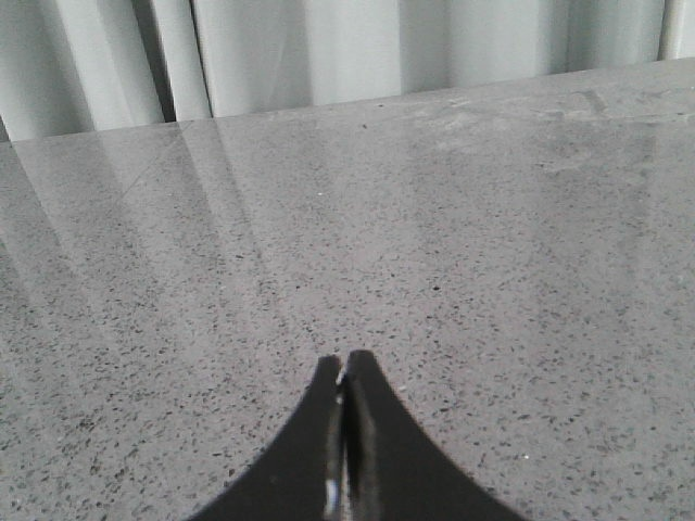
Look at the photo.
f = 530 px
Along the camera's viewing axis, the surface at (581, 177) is 0.37 m out.
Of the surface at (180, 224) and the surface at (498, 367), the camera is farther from the surface at (180, 224).
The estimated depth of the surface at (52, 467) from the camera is 0.20 m.
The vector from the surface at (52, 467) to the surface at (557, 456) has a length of 0.18 m.
